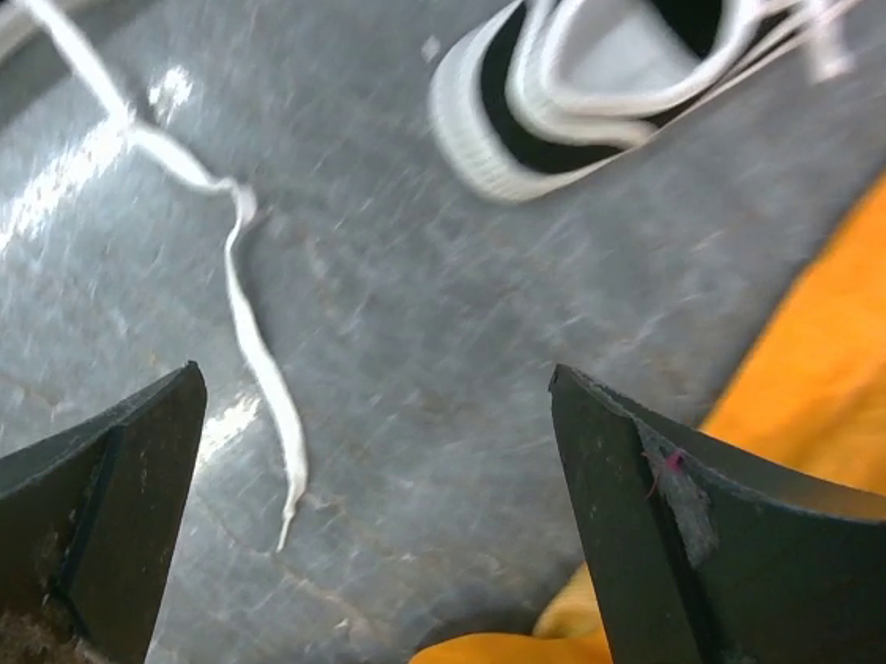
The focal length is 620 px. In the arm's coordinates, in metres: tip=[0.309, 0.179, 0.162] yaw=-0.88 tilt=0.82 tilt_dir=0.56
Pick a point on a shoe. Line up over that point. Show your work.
Shoe: pixel (669, 10)
Where the gripper would land: (340, 329)
Offset right in the picture ≈ 0.125 m
Offset up in the picture ≈ 0.128 m
Picture right, in the arm's axes = (cos(yaw), sin(yaw)) = (cos(-0.88), sin(-0.88)) = (0.637, -0.771)
Picture up, in the arm's axes = (-sin(yaw), cos(yaw)) = (0.771, 0.637)
Move = offset right × picture right + offset up × picture up = 0.125 × (0.637, -0.771) + 0.128 × (0.771, 0.637) = (0.178, -0.015) m
Target = tip + move = (0.309, 0.179) + (0.178, -0.015) = (0.487, 0.164) m
Length of the move = √(0.178² + (-0.015)²) = 0.179 m
Lined up before moving (within 0.02 m)? 0.179 ≥ 0.02, so no
